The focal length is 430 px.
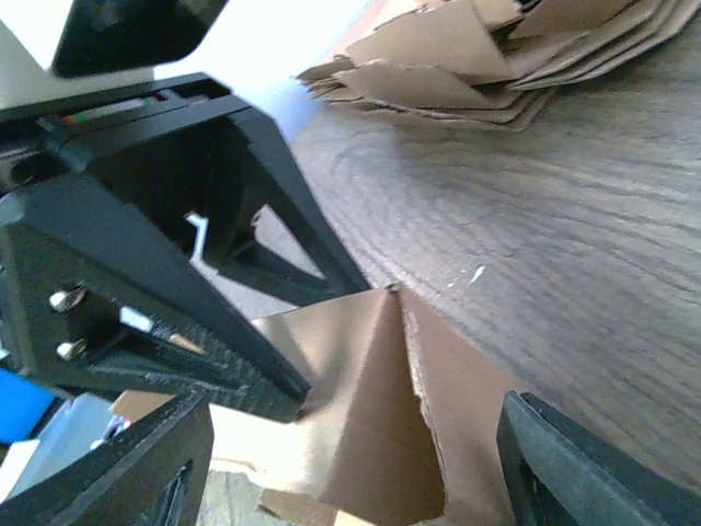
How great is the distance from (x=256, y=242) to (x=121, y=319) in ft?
0.210

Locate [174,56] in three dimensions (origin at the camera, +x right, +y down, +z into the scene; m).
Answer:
(-0.045, -0.054, 0.111)

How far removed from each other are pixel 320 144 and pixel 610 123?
390mm

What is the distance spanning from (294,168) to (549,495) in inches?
4.57

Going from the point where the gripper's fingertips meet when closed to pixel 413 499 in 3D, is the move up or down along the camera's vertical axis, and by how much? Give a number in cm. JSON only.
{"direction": "down", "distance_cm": 2.1}

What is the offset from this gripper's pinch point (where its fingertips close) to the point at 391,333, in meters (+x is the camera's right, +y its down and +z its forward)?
(0.010, -0.015, 0.020)

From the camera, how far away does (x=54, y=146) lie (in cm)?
10.0

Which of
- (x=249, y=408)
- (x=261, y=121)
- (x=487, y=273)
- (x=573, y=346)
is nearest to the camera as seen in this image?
(x=249, y=408)

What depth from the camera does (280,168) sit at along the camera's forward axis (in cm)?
14.2

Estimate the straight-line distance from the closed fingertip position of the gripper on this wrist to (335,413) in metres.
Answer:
0.009

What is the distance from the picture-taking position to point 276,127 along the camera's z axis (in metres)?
0.150

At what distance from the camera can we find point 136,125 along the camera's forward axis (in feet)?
0.379

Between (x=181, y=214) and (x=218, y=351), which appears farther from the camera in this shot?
(x=181, y=214)

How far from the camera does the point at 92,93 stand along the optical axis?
0.384 ft

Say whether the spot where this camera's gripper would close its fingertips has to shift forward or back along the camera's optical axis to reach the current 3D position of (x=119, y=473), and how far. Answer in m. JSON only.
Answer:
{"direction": "back", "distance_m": 0.035}

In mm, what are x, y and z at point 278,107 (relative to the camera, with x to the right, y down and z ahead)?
(-115, -257, 706)

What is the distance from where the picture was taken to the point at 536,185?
0.814 ft

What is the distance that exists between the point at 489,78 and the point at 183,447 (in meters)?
0.282

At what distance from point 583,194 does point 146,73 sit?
0.679 feet

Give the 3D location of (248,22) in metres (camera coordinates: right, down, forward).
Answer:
(-0.153, -0.366, 0.645)

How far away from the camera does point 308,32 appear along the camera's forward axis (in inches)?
26.79

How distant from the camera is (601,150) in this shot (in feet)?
0.749

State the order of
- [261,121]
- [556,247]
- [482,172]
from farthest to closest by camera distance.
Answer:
1. [482,172]
2. [556,247]
3. [261,121]

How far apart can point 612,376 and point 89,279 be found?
0.586 feet

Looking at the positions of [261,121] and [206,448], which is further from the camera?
[261,121]

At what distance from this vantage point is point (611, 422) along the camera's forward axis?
0.509 ft

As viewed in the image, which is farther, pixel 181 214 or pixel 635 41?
pixel 635 41
